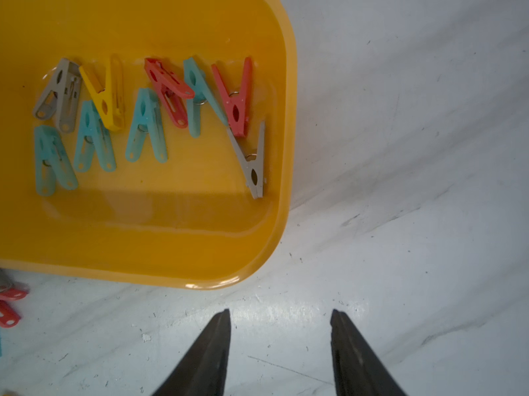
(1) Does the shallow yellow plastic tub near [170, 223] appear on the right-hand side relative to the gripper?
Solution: No.
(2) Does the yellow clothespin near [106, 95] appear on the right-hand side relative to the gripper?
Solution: No.
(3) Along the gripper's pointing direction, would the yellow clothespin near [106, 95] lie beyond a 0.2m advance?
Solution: No.
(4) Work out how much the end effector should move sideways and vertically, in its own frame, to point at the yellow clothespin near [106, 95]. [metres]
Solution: 0.14m to the left; 0.08m up.
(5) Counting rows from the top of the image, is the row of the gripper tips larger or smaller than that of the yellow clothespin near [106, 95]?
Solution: Larger.
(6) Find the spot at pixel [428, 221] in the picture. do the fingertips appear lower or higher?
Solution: Lower.
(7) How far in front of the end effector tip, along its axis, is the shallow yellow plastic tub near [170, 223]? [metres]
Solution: About 0.09m.
